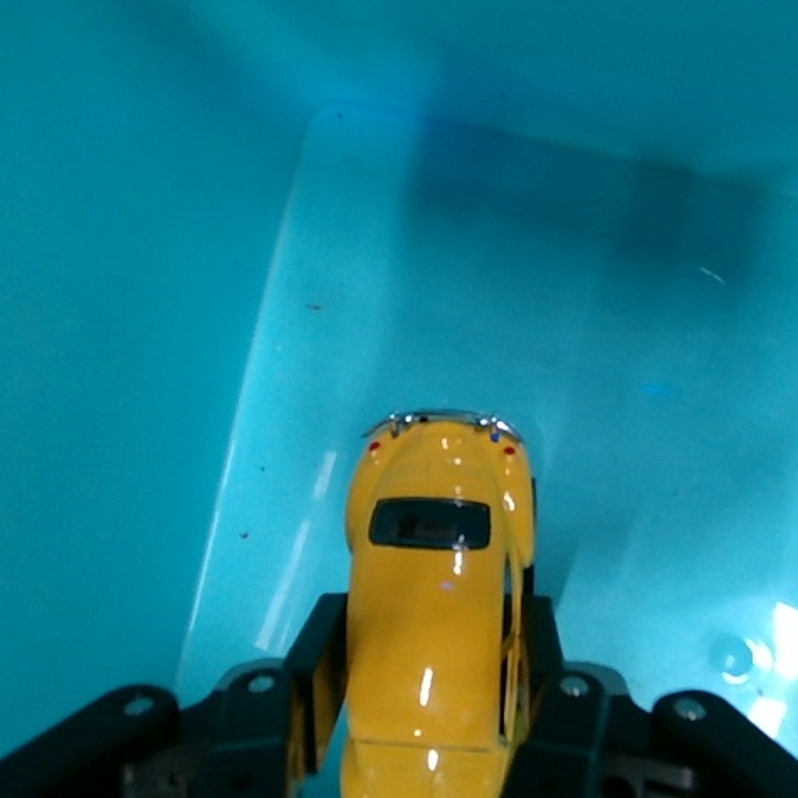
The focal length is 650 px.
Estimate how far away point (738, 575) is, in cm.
16.2
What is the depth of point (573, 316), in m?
0.168
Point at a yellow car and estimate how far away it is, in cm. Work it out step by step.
Pixel: (437, 614)
Opposite edges: (346, 604), (528, 606)
Size in pixels = √((528 - 346)² + (606 - 604)²) = 182 px
Physical size ≈ 4.0 cm
Distance = focal length · physical size / size in pixels = 650 · 4.0 / 182 = 14.3 cm
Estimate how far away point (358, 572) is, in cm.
14.2
